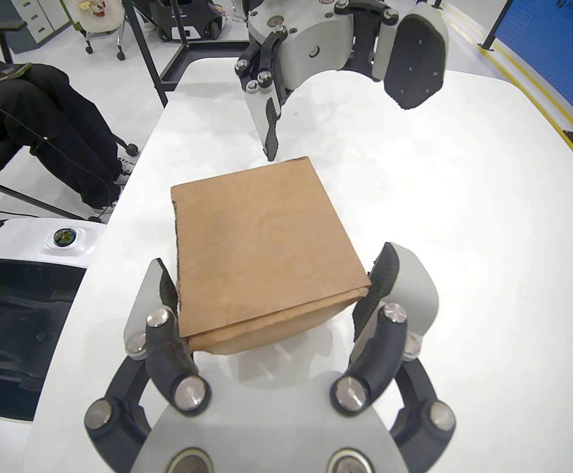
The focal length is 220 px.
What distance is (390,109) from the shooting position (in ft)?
0.978

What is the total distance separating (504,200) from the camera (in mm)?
221

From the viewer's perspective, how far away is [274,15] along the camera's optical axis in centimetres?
13.9

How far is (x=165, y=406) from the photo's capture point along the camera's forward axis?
14.2 cm

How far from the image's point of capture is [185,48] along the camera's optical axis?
811mm

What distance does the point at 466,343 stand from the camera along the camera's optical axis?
156 millimetres

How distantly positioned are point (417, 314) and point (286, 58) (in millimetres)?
171

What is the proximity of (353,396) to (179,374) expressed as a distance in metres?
0.050

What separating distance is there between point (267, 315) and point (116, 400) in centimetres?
5.4

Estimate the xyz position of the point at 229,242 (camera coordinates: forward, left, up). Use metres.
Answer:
(0.103, 0.021, -0.004)

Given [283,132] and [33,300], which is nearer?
[283,132]

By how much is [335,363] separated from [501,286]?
6.55 inches

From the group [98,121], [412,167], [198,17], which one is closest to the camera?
[412,167]

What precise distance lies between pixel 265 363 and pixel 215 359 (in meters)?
0.036

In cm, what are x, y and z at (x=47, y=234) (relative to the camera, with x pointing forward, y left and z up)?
(47.2, 51.2, 0.0)

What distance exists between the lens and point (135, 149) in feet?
3.300

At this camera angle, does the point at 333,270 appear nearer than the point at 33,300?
Yes

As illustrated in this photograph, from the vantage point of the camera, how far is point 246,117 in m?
0.284

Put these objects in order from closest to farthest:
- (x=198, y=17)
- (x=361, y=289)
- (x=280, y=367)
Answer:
1. (x=361, y=289)
2. (x=280, y=367)
3. (x=198, y=17)

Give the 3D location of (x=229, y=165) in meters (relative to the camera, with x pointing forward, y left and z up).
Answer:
(0.243, 0.052, 0.077)

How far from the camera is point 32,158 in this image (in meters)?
1.077

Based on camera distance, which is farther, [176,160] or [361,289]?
[176,160]

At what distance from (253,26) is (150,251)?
0.196 m
